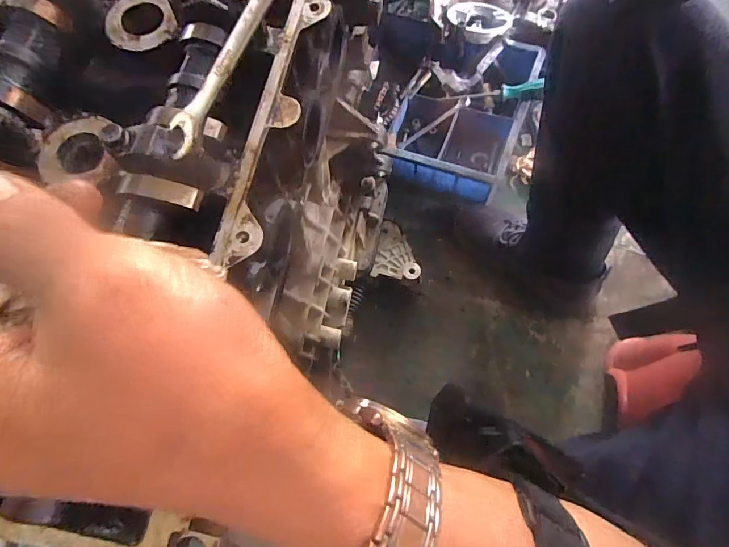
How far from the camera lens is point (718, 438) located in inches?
11.52

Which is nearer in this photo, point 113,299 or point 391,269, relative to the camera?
point 113,299

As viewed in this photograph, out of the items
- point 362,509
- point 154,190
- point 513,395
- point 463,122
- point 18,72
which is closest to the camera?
point 362,509

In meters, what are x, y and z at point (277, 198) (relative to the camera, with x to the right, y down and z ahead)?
(-0.055, -0.048, 0.268)

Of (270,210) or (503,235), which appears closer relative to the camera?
(270,210)

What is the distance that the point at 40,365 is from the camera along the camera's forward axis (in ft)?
0.278

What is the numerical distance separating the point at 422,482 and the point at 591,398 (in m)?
0.651

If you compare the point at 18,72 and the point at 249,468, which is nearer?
the point at 249,468

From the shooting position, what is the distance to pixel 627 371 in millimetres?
614

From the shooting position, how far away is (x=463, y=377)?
26.69 inches

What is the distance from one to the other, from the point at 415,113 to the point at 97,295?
2.588 ft

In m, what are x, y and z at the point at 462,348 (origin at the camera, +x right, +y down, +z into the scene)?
(0.163, 0.124, 0.696)

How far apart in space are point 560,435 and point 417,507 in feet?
2.027

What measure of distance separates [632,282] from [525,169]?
273 millimetres

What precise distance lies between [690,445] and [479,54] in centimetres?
72.3

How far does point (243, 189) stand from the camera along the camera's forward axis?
20.4 centimetres

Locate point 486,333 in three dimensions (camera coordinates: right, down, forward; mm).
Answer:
(204, 100, 700)

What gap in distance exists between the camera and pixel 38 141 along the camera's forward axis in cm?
20.9

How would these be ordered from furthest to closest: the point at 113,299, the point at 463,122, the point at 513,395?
the point at 463,122, the point at 513,395, the point at 113,299

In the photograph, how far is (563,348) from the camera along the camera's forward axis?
2.234ft

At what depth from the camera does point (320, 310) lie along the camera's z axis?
0.478m

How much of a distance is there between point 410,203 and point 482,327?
26.2 centimetres

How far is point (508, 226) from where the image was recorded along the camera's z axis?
0.691 metres
